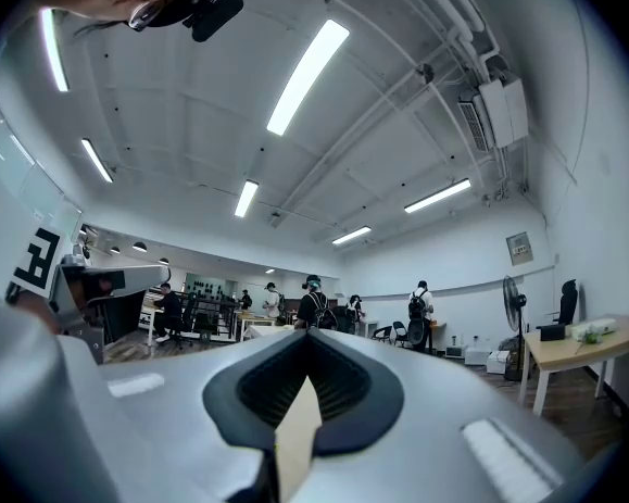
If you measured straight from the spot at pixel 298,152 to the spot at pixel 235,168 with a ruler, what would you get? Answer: 4.7 ft
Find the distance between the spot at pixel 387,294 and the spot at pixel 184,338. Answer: 17.3 ft
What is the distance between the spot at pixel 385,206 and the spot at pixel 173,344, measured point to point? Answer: 18.0 ft
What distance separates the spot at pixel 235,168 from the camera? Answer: 9.8 ft
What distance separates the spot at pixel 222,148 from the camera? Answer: 8.2 ft
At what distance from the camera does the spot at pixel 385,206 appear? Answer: 12.3 ft
